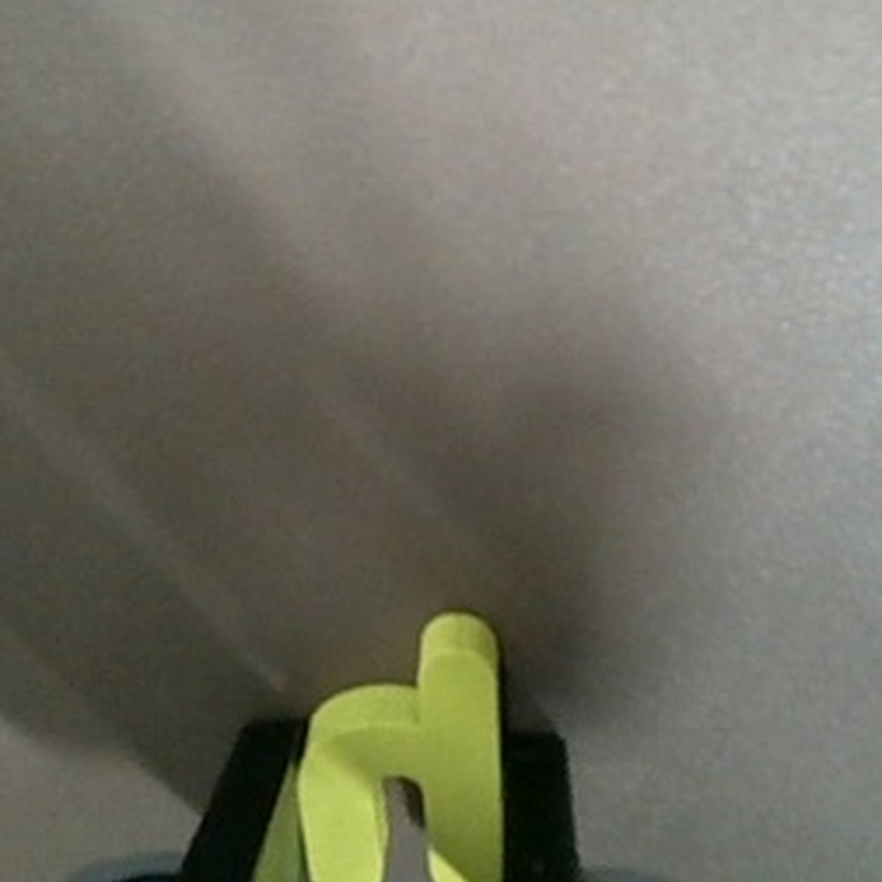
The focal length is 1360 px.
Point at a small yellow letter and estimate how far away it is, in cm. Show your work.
Location: (463, 768)
Endpoints: (298, 761), (501, 756)
Size in the image = √((501 - 298)² + (761 - 756)²) = 203 px
Real size ≈ 2.2 cm
Depth = focal length × real size / size in the image = 1360 × 2.2 / 203 = 14.7 cm
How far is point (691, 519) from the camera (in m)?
0.146
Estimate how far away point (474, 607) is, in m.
0.149
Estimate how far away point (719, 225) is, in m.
0.134
